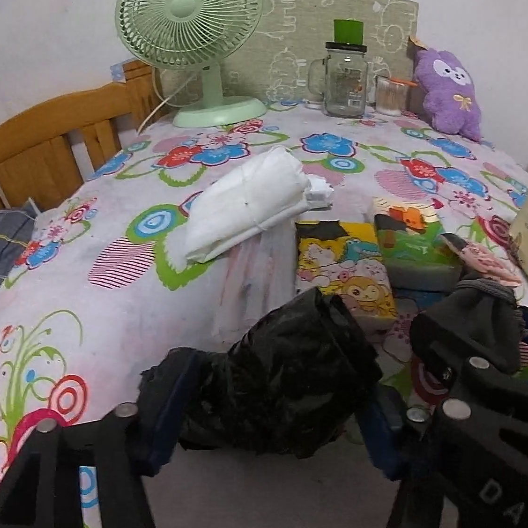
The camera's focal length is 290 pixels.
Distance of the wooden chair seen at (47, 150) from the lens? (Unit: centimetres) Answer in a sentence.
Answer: The wooden chair seen at (47, 150) lies at roughly 54.9 cm from the camera.
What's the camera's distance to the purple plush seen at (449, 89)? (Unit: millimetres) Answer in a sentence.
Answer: The purple plush seen at (449, 89) has a depth from the camera of 374 mm.
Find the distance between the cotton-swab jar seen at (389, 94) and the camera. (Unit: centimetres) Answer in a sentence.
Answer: Relative to the camera, the cotton-swab jar seen at (389, 94) sits at a depth of 43.8 cm.
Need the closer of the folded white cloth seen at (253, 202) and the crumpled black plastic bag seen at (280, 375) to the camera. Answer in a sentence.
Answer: The nearer to the camera, of the folded white cloth seen at (253, 202) and the crumpled black plastic bag seen at (280, 375), is the crumpled black plastic bag.
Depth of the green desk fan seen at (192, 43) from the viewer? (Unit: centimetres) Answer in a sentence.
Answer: The distance between the lens and the green desk fan seen at (192, 43) is 28.8 cm.
